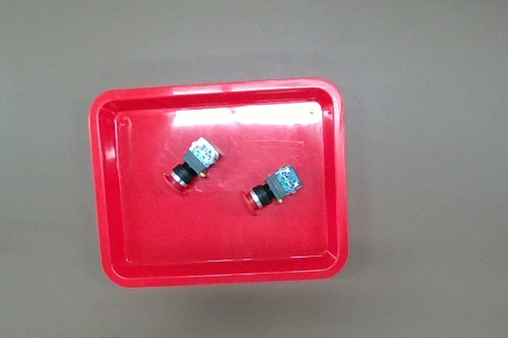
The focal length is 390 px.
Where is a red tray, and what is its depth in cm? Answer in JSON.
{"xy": [221, 241], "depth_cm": 54.7}
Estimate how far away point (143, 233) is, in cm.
54.9
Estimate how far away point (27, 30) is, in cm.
52.7
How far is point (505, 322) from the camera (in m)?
0.553
